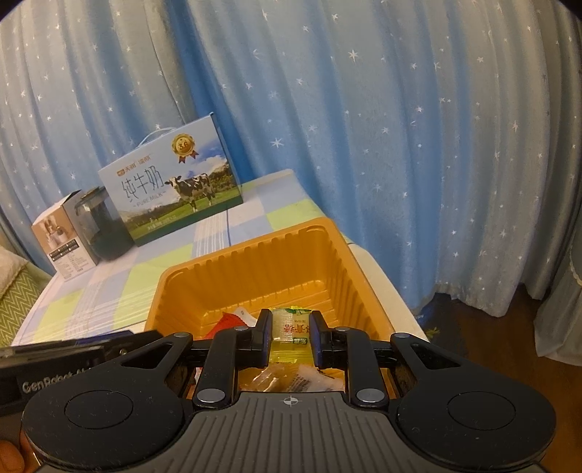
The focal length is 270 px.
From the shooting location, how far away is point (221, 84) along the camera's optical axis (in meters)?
0.57

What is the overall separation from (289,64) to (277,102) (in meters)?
0.11

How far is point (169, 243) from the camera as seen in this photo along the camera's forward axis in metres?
0.52

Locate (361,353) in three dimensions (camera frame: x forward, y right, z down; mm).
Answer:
(79, 22, 31)

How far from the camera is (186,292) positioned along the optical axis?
12.40 inches

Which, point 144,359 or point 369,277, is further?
point 369,277

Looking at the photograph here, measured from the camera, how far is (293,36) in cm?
51.2

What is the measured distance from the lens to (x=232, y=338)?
87 mm

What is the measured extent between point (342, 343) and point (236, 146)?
69.1 centimetres

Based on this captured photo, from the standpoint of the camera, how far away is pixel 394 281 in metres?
0.93

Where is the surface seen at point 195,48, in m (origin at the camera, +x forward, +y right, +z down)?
(0.561, -0.256, -0.556)

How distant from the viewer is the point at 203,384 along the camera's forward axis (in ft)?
0.20

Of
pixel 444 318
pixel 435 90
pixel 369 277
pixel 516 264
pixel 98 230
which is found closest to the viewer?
pixel 369 277

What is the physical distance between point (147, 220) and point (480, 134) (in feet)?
3.06

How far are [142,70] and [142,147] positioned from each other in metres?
0.27

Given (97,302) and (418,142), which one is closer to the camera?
(97,302)

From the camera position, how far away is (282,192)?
1.851ft
